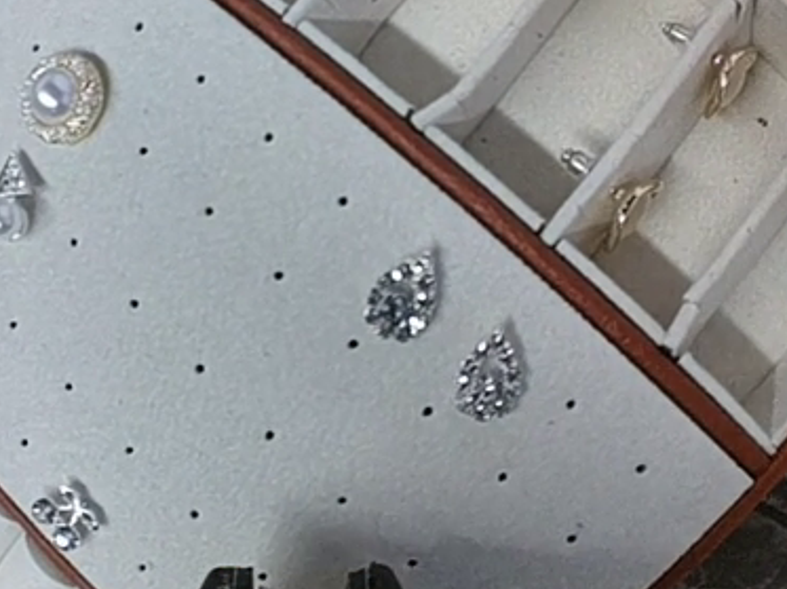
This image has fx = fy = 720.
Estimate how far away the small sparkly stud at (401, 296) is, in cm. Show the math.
Real span ≈ 1.1 cm
Edges: (401, 262), (401, 340)
Apparent span = 340 - 262 = 78 px
Depth = focal length × real span / apparent span = 720 × 1.1 / 78 = 10.2 cm
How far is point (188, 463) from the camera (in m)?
0.107
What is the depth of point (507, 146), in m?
0.115
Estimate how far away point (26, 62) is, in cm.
11.6
